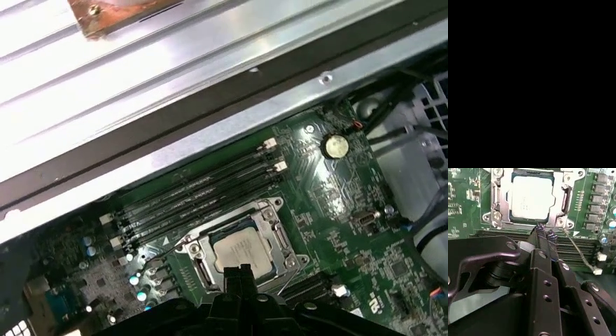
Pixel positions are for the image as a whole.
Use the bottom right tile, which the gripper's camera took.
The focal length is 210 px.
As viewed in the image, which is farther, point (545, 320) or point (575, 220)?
point (575, 220)

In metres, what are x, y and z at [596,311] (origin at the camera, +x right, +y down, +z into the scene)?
(0.028, 0.026, 0.090)

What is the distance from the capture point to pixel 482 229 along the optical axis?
24.1 centimetres

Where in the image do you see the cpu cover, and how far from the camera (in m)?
(498, 192), 0.214 m

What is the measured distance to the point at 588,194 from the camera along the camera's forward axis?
8.74 inches

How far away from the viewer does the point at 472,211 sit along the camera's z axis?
230 mm

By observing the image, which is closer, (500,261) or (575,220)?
(500,261)

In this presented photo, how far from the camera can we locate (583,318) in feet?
0.269

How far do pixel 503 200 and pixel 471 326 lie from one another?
17.1 centimetres

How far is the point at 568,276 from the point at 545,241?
36 mm

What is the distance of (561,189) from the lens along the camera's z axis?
0.212 metres

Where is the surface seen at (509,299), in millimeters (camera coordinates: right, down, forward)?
(-9, 19, 83)

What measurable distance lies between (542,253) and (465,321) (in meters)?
0.069

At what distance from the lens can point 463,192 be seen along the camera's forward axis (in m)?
0.219

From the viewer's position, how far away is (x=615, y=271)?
0.271 metres

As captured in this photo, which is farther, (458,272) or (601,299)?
(601,299)

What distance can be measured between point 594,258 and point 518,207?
0.108 meters

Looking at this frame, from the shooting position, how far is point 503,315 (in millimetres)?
74
